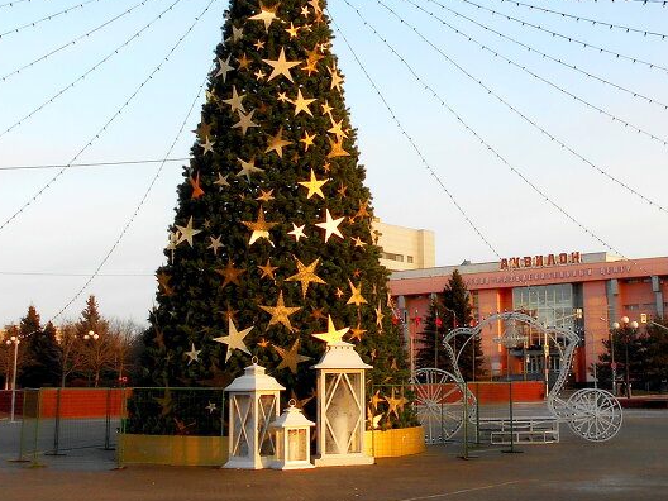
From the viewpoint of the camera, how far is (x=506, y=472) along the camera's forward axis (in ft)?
51.6

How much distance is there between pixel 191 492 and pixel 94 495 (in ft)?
4.67

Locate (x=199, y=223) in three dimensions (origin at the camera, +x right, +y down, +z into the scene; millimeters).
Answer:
(-2664, -564, 18211)

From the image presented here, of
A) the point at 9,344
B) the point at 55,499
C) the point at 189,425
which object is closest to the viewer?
the point at 55,499

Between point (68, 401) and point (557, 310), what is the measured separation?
155 feet

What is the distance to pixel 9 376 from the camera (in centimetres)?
6938

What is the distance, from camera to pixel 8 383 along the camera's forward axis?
71.1 metres

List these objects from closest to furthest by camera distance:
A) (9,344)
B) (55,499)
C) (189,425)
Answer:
1. (55,499)
2. (189,425)
3. (9,344)

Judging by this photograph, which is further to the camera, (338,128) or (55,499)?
(338,128)

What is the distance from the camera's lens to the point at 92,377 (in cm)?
6301

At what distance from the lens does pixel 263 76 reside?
18.2 metres

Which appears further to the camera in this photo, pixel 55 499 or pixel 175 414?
pixel 175 414

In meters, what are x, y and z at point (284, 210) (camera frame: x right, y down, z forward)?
(-0.97, -0.81, 17.85)

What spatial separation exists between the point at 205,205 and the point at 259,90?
259 cm

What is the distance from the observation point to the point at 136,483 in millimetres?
15217

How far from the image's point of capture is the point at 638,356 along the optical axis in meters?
65.2

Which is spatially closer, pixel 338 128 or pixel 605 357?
pixel 338 128

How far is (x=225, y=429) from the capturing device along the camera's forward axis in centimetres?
1744

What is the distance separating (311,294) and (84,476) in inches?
204

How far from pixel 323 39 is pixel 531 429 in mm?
10796

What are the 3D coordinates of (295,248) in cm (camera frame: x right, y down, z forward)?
(-73, -5, 1771)

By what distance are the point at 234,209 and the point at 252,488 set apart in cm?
589

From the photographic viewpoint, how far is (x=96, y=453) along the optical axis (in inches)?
850
